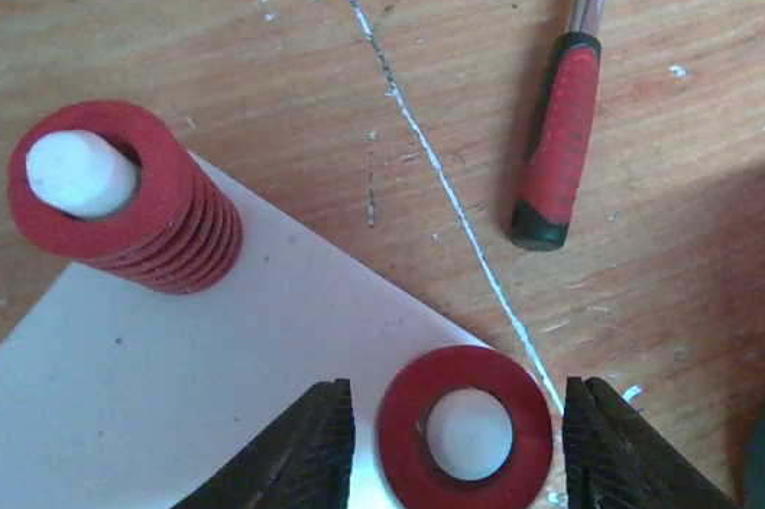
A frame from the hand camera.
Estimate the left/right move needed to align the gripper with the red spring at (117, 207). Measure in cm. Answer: Roughly 6 centimeters left for the red spring at (117, 207).
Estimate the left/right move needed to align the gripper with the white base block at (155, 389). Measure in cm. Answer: Roughly 7 centimeters left for the white base block at (155, 389).
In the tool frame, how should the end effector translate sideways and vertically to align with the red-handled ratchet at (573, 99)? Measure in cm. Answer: The sideways and vertical offset from the gripper's axis to the red-handled ratchet at (573, 99) is 3 centimeters right and 3 centimeters up.
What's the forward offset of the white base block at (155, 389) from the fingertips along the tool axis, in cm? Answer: That'd be 3 centimeters.
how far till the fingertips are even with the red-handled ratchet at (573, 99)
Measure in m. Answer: I'd say 0.09 meters.
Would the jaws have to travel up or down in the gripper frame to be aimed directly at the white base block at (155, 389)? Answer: In the gripper frame, pointing straight at the white base block at (155, 389) requires the gripper to move down.
